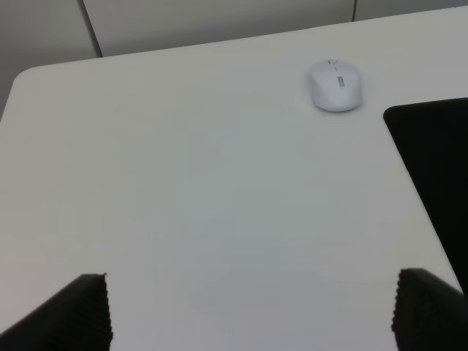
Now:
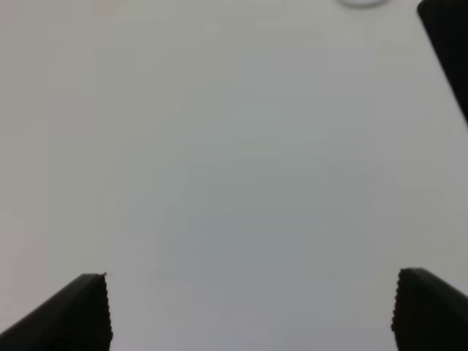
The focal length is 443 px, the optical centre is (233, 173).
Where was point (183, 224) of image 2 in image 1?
[165, 287]
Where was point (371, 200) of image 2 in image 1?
[337, 269]
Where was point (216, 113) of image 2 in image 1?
[201, 192]
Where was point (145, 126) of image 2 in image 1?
[135, 201]
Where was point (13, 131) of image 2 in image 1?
[14, 203]
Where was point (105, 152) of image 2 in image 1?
[97, 222]
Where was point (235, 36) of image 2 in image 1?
[219, 131]
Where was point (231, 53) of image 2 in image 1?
[216, 144]
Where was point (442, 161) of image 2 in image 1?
[398, 237]
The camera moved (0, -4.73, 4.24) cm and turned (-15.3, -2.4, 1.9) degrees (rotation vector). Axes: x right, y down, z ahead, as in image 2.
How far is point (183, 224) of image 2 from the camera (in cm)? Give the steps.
In image 1: (165, 287)
Lens distortion: small
With the camera's turn undone = (165, 287) rotated by (15.3, 2.4, -1.9) degrees = (188, 168)
Disparity in y = 168 - 224 = -56 px
Pixels from centre = 168 - 173 = -5 px
Depth = (focal length * move down - pixels from centre * move ahead) / disparity = (443 * (-4.73) - (-5) * 4.24) / (-56) = (-2095.39 - (-21.2)) / (-56) = -2074.19 / (-56) = 37.0 cm
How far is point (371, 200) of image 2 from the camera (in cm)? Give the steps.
In image 1: (337, 269)
Lens distortion: small
With the camera's turn undone = (337, 269) rotated by (15.3, 2.4, -1.9) degrees = (356, 146)
Disparity in y = 146 - 200 = -54 px
Pixels from centre = 146 - 173 = -27 px
Depth = (focal length * move down - pixels from centre * move ahead) / disparity = (443 * (-4.73) - (-27) * 4.24) / (-54) = (-2095.39 - (-114.48)) / (-54) = -1980.91 / (-54) = 36.7 cm
